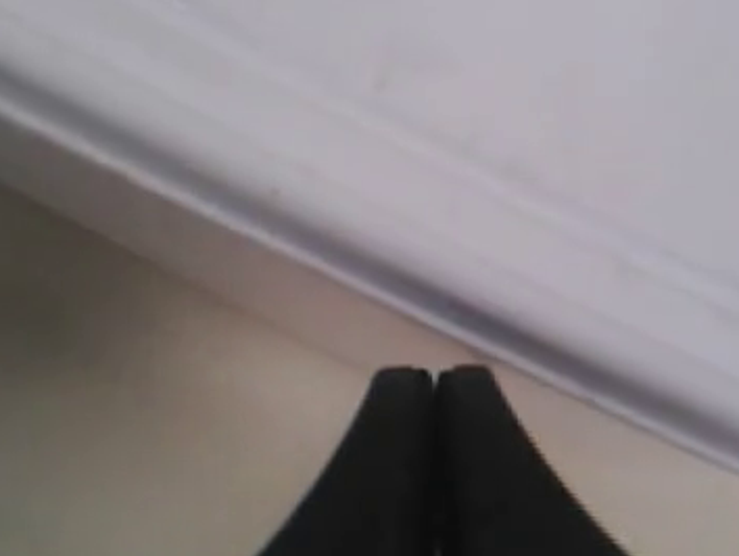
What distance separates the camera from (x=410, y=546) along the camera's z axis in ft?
0.270

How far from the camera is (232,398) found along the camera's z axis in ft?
0.506

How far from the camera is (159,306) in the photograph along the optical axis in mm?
156

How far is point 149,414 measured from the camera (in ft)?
0.496

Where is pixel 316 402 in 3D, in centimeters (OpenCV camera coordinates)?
(-0.8, 1.8, 15.7)

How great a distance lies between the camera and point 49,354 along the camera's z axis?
151 millimetres

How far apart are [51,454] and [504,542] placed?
8.4cm

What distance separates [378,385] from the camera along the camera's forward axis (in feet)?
0.369

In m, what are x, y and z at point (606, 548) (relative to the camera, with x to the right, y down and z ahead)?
(0.018, 0.021, 0.082)

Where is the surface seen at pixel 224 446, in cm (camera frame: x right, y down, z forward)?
(-2.0, 2.4, 15.2)

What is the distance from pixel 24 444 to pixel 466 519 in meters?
0.081

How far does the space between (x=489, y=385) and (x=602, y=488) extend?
0.061m

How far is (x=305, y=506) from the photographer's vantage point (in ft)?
0.291

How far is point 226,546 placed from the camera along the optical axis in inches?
5.85

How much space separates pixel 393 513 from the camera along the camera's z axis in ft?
0.284

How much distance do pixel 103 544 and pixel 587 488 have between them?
0.072 meters
